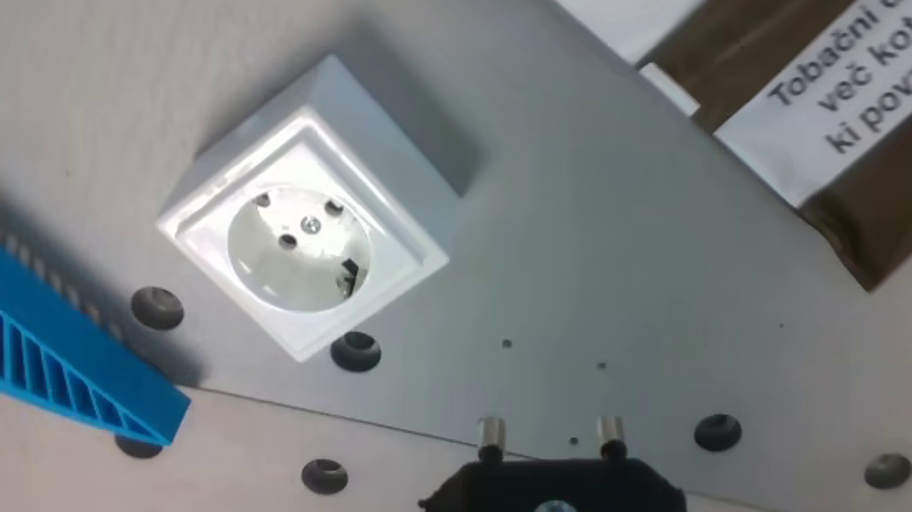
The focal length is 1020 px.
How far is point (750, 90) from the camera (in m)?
0.32
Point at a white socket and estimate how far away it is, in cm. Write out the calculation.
Location: (314, 213)
Opposite edges: (226, 293), (406, 137)
Size in pixels = √((406 - 226)² + (293 - 137)²) = 238 px
Real size ≈ 7.2 cm
Depth = focal length · real size / size in pixels = 1020 · 7.2 / 238 = 30.9 cm
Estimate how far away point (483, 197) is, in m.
0.34
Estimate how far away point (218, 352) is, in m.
0.36
